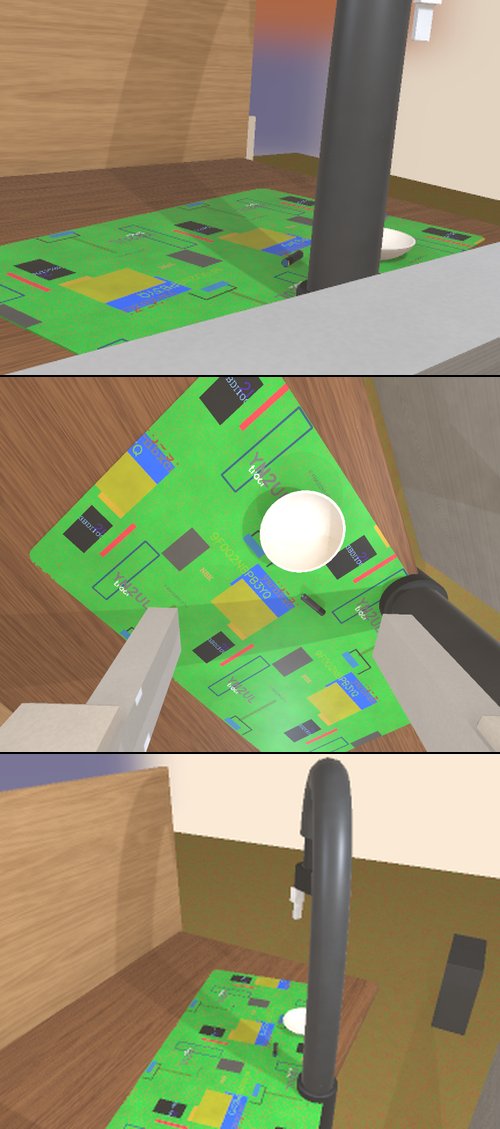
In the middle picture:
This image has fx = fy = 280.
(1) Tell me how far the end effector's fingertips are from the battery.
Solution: 31.5 cm.
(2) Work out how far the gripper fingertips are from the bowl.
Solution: 27.9 cm.
